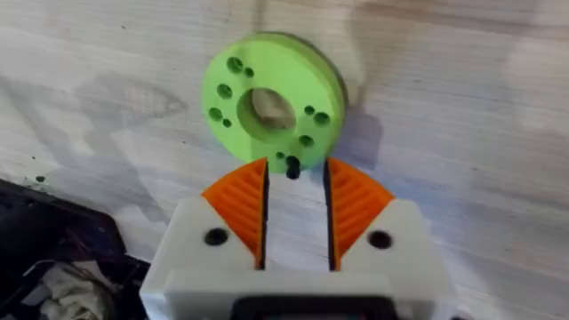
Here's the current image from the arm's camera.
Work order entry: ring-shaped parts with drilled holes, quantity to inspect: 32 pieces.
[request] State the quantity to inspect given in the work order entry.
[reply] The quantity to inspect is 32 pieces.
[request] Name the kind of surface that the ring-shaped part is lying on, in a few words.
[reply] A pale wood-grain surface
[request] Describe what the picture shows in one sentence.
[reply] A gripper with two orange ribbed fingers is positioned by a round green part with a central hole and several smaller holes, lying on a pale wood-grain surface.
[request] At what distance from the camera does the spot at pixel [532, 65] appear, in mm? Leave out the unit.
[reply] 158
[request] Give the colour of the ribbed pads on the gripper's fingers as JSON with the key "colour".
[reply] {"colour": "orange"}
